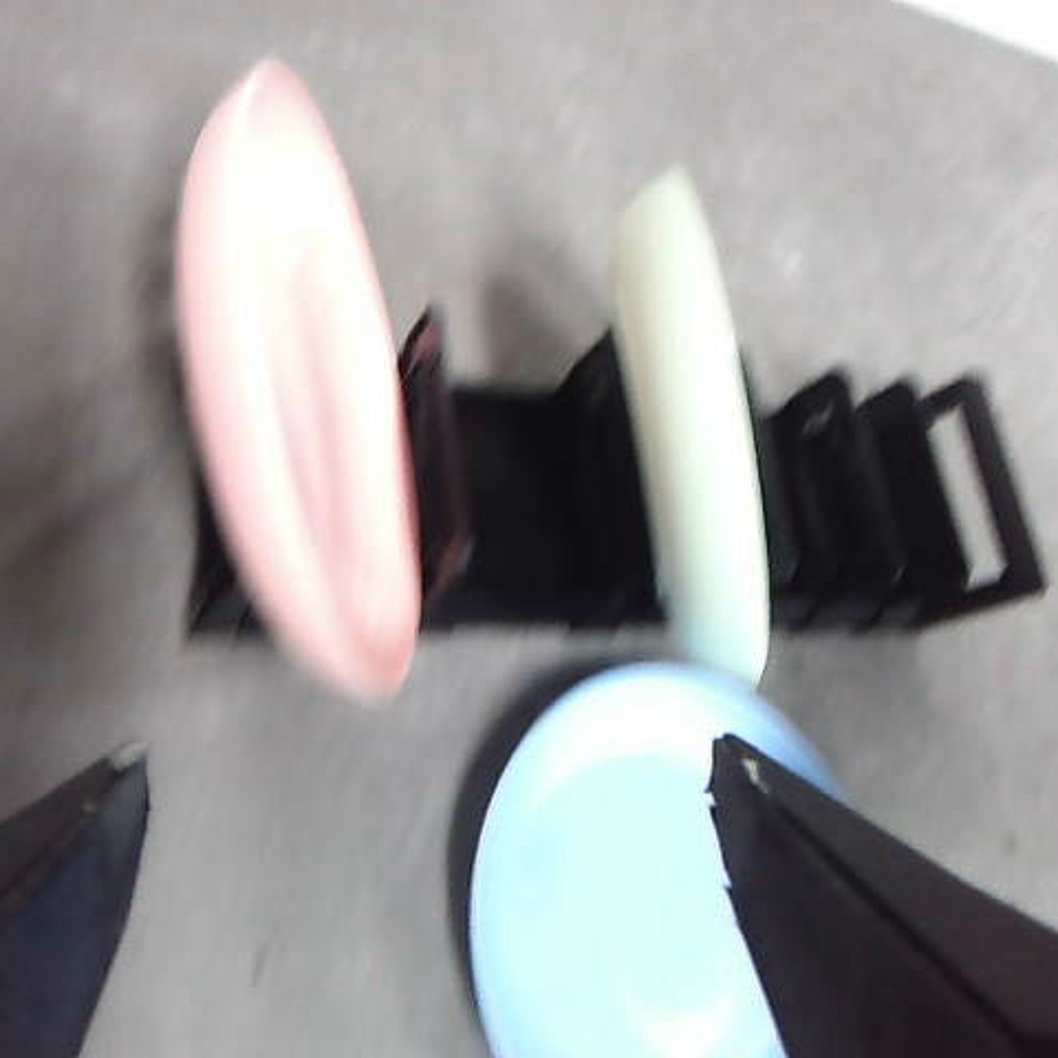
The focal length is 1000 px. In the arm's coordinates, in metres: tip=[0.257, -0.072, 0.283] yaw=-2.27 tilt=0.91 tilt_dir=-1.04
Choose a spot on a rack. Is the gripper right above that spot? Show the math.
Rack: at (900, 508)
Spot straight below the gripper: (127, 954)
Gap right in the picture ≈ 0.334 m
Gap up in the picture ≈ 0.208 m
Picture right, in the arm's axes = (cos(yaw), sin(yaw)) = (cos(-2.27), sin(-2.27)) = (-0.644, -0.765)
Picture up, in the arm's axes = (-sin(yaw), cos(yaw)) = (0.765, -0.644)
Move = gap right * picture right + gap up * picture up = 0.334 * (-0.644, -0.765) + 0.208 * (0.765, -0.644) = (-0.056, -0.389) m
New position = tip + move = (0.257, -0.072) + (-0.056, -0.389) = (0.201, -0.461) m
Distance to move = sqrt((-0.056)^2 + (-0.389)^2) = 0.393 m
Lined up (within 0.02 m)? 0.393 >= 0.02, so no
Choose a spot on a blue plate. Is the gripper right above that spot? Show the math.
Blue plate: at (635, 884)
Spot straight below the gripper: (127, 954)
Gap right in the picture ≈ 0.203 m
Gap up in the picture ≈ 0.032 m
Picture right, in the arm's axes = (cos(yaw), sin(yaw)) = (cos(-2.27), sin(-2.27)) = (-0.644, -0.765)
Picture up, in the arm's axes = (-sin(yaw), cos(yaw)) = (0.765, -0.644)
Move = gap right * picture right + gap up * picture up = 0.203 * (-0.644, -0.765) + 0.032 * (0.765, -0.644) = (-0.106, -0.176) m
New position = tip + move = (0.257, -0.072) + (-0.106, -0.176) = (0.151, -0.248) m
Distance to move = sqrt((-0.106)^2 + (-0.176)^2) = 0.205 m
Lined up (within 0.02 m)? 0.205 >= 0.02, so no
